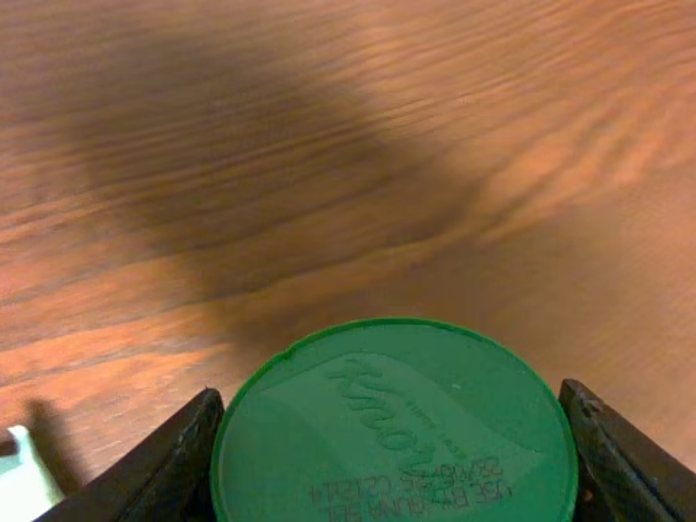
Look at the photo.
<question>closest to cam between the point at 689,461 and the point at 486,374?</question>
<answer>point at 486,374</answer>
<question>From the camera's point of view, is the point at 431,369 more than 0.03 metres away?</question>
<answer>Yes.</answer>
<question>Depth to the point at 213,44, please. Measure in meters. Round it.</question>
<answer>0.25</answer>
